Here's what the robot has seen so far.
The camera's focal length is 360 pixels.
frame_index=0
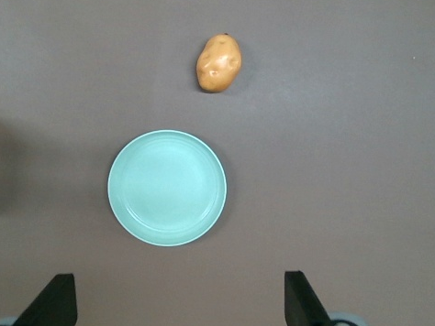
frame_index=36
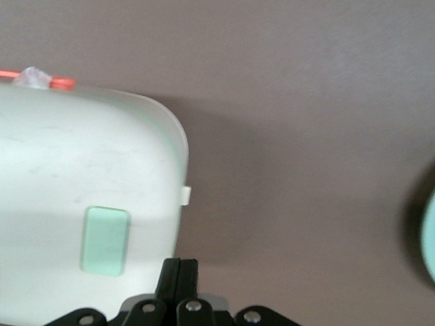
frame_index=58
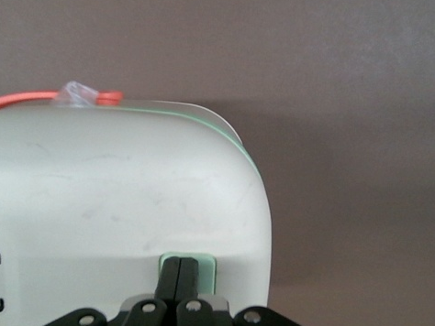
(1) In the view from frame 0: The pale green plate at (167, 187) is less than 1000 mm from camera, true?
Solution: Yep
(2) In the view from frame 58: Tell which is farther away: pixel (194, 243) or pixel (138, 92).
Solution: pixel (138, 92)
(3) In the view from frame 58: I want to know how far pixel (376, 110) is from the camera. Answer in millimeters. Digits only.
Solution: 330
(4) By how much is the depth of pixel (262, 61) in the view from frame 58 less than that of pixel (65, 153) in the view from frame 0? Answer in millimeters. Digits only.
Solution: 278
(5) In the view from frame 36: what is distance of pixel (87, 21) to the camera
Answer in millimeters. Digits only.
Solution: 354
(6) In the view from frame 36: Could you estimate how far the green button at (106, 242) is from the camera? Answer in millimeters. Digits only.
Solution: 209
